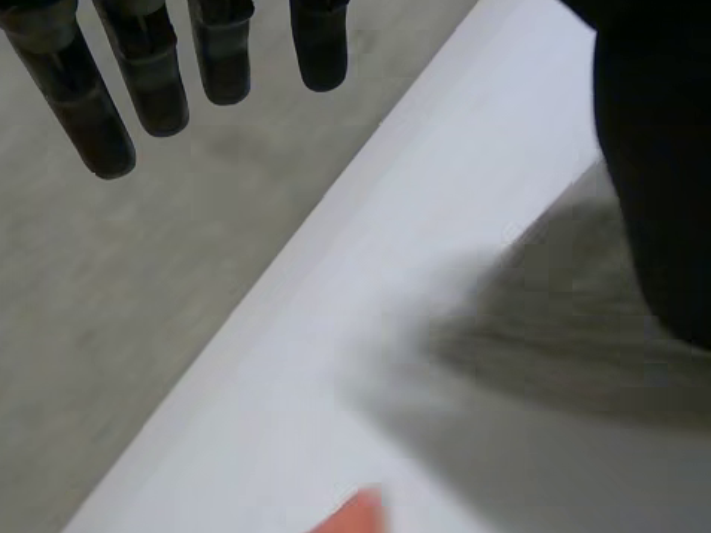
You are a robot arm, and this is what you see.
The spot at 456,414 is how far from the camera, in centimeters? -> 19.0
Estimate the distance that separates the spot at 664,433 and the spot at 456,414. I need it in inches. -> 2.8
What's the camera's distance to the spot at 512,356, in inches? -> 7.5
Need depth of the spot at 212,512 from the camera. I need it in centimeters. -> 28.5
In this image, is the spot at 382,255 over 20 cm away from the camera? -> yes
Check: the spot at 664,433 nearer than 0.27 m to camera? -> yes
